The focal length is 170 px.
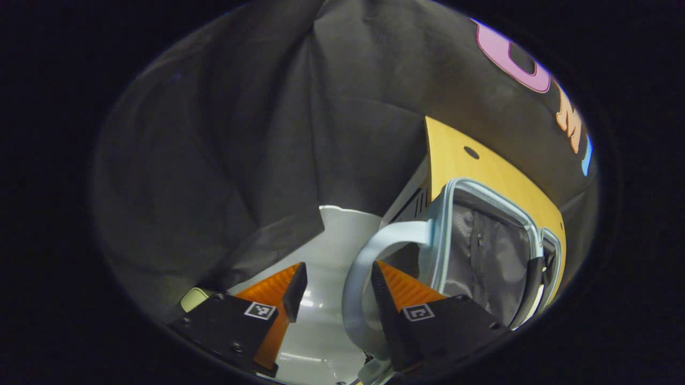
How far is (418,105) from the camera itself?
418 millimetres

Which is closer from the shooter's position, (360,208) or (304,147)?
(304,147)

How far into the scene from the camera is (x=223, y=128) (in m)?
0.248

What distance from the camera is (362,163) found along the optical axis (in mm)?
655

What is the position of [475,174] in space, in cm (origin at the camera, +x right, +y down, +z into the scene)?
(31.1, -5.6, 30.7)

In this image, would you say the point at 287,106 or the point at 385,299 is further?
the point at 287,106

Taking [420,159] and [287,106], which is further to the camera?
[420,159]

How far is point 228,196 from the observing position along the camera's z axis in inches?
13.96

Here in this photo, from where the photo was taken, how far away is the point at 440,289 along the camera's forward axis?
0.098 metres

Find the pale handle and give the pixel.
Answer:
[356,273]

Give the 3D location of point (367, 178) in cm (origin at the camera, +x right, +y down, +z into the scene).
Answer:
(11.2, -8.2, 72.2)

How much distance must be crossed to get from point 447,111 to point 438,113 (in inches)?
1.33

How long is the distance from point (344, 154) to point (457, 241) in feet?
1.770

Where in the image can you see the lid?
(485,251)

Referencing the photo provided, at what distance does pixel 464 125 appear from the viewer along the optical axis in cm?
40.1

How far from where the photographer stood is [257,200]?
0.483 meters

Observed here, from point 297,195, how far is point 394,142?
409 mm

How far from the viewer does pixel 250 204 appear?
46.1cm

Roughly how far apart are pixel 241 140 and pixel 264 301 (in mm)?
364
